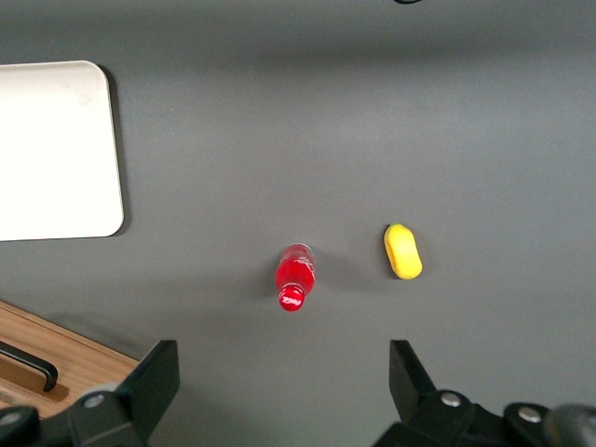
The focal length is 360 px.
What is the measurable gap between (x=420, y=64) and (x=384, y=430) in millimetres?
607

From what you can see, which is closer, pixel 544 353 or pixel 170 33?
pixel 170 33

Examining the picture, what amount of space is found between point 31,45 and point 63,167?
18.6cm

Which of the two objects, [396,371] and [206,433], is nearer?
[396,371]

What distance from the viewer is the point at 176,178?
0.565m

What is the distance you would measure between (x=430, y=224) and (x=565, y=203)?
8.53 inches

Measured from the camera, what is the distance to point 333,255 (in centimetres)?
57.9

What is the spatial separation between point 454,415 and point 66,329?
26.99 inches

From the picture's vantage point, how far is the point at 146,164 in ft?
1.846

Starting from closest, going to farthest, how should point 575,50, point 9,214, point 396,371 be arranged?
1. point 396,371
2. point 575,50
3. point 9,214

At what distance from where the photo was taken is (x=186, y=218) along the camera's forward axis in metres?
0.573

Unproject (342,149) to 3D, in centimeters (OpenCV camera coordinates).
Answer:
(6.2, -11.6, 55.7)

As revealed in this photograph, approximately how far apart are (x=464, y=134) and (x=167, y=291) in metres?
0.537

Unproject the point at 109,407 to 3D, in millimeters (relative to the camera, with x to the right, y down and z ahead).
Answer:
(-51, 48, 94)

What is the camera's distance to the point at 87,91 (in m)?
0.548

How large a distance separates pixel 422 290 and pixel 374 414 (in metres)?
0.234

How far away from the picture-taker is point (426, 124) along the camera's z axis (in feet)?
1.807

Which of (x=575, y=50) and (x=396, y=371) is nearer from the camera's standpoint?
(x=396, y=371)

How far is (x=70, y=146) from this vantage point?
1.835 ft

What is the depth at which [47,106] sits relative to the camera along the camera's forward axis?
21.71 inches

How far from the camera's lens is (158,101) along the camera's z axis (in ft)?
1.804

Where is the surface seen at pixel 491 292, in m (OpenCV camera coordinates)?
(0.310, 0.113, 0.585)

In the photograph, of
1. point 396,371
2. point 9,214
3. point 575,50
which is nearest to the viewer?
point 396,371
